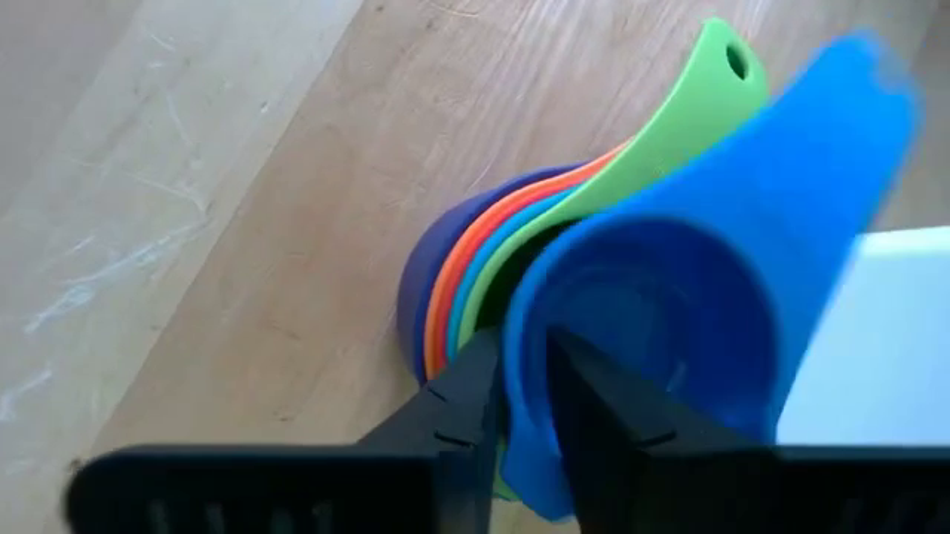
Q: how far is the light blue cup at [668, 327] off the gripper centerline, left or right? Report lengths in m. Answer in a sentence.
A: With respect to the gripper tips, the lateral displacement of the light blue cup at [668, 327] is 0.036 m right.
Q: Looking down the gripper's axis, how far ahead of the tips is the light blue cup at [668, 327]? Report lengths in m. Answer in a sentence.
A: To be level with the light blue cup at [668, 327], the gripper must still advance 0.008 m.
